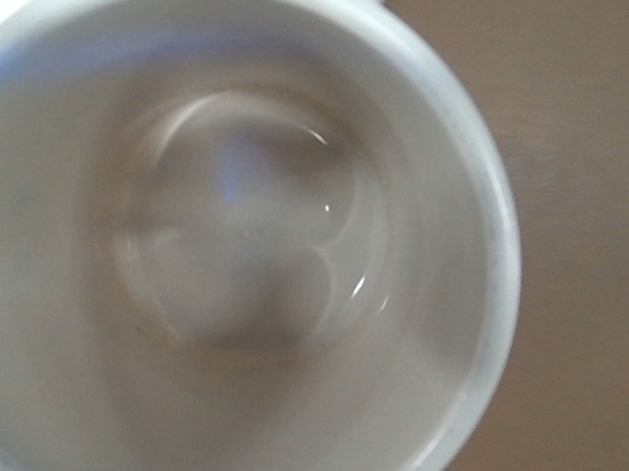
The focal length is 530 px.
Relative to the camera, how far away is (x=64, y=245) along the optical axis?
0.123m

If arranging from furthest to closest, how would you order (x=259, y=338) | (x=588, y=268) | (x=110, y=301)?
(x=588, y=268)
(x=259, y=338)
(x=110, y=301)

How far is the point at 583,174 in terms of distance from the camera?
18.1 cm

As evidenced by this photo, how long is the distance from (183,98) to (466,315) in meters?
0.093

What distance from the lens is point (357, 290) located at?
159 mm

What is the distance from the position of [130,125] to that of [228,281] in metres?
0.053

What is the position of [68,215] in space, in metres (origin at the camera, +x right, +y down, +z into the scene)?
(-0.059, -0.005, 0.123)

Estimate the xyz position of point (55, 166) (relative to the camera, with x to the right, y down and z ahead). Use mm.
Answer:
(-56, -15, 110)

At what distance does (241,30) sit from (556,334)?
0.495ft

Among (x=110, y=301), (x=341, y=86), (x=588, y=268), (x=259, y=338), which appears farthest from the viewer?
(x=588, y=268)

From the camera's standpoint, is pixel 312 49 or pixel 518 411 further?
pixel 518 411

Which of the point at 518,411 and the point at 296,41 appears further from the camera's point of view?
the point at 518,411

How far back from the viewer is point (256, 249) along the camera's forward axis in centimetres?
15.8

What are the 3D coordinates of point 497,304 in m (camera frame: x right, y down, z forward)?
(0.030, 0.011, 0.087)

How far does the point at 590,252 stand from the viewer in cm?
18.4

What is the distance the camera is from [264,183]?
0.156 m

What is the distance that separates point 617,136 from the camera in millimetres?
179

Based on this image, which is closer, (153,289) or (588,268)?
(153,289)

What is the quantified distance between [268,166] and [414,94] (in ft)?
0.232

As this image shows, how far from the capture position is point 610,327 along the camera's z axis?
0.614 feet

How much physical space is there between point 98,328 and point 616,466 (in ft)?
0.617

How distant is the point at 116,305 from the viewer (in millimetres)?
143

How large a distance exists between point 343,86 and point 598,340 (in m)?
0.136
